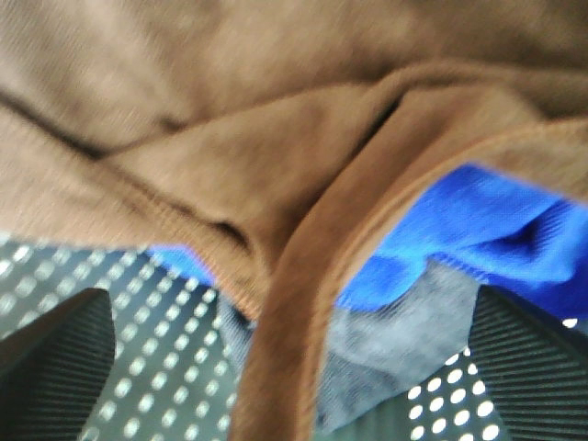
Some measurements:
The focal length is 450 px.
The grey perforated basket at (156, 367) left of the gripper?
Yes
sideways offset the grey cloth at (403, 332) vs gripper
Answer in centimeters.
right by 4.8
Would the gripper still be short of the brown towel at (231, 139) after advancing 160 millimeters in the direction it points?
No
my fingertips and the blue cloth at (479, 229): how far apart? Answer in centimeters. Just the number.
7.7
